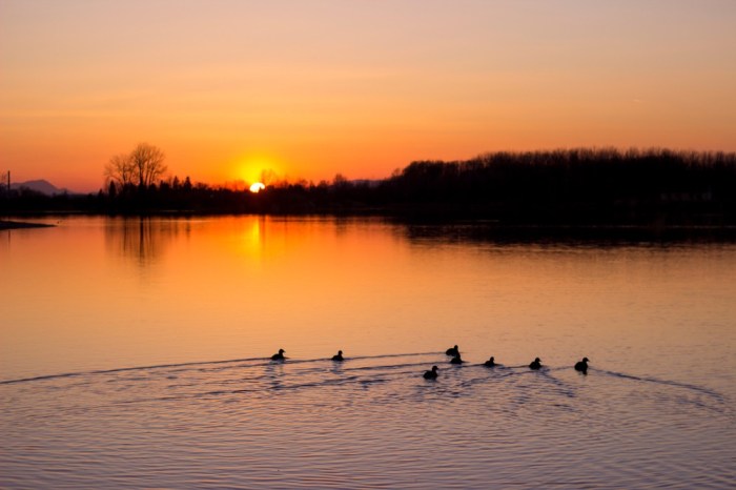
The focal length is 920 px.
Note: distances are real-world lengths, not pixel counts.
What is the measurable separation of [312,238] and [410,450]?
2093 inches

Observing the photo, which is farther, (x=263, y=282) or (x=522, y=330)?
(x=263, y=282)

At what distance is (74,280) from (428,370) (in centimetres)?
2057

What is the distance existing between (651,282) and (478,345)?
1526 cm

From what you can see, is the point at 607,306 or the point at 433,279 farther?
the point at 433,279

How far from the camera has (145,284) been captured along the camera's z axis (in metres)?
32.8

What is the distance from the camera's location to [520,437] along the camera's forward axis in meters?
13.0

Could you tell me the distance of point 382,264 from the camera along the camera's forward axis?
41125 millimetres

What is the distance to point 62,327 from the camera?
22.4 m

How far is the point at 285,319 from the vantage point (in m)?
23.9

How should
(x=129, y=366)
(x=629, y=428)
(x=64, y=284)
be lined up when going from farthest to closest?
(x=64, y=284), (x=129, y=366), (x=629, y=428)

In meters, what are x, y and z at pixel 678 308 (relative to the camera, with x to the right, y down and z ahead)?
(8.88, 1.82, 26.30)

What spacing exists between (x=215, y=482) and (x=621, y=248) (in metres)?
42.4

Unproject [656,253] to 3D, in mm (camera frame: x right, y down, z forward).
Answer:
(14491, 449, 46188)

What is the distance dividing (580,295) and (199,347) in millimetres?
14300

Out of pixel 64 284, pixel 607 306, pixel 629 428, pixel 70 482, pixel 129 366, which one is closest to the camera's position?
pixel 70 482

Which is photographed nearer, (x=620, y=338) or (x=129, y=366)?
(x=129, y=366)

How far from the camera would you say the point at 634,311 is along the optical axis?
1017 inches

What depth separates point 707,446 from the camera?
1264cm

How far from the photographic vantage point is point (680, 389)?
15930mm

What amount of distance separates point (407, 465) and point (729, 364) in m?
9.04

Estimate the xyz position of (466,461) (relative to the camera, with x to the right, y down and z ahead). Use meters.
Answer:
(1.29, 2.83, 12.05)

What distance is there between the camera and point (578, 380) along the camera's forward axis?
16812mm
